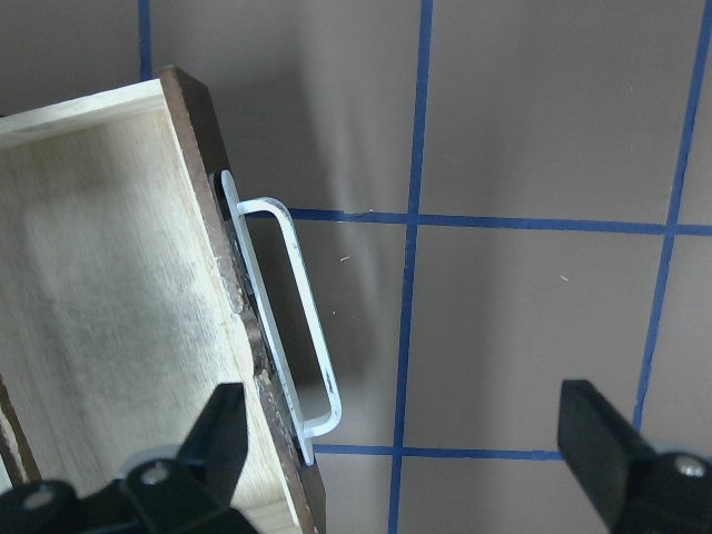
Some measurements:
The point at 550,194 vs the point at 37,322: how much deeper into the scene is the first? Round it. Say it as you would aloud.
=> Eleven centimetres.
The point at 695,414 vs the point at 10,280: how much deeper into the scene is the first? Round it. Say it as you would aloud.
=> Seventeen centimetres.
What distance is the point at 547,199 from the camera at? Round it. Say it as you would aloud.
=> Forty-seven centimetres.
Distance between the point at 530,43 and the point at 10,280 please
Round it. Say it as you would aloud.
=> Forty-four centimetres.
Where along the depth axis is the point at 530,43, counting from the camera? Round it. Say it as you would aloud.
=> Forty-four centimetres.
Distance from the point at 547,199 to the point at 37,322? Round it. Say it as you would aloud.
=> Forty-two centimetres.
